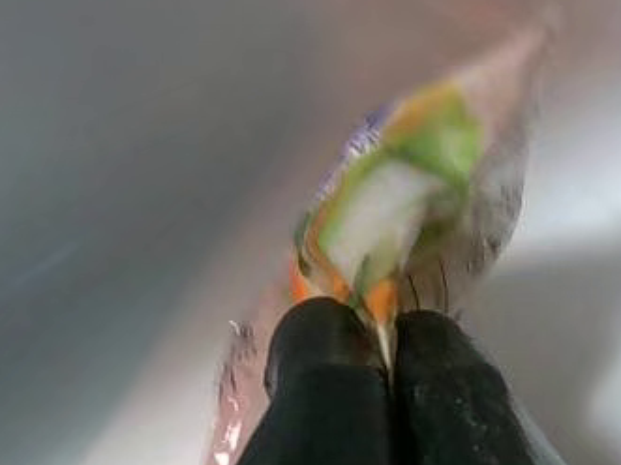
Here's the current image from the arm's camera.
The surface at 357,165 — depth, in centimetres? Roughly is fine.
About 10cm
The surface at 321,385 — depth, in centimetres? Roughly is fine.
About 7cm
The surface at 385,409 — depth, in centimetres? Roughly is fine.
About 7cm
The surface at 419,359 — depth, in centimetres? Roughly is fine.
About 8cm
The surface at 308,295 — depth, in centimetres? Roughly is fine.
About 10cm
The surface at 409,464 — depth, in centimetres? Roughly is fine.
About 7cm
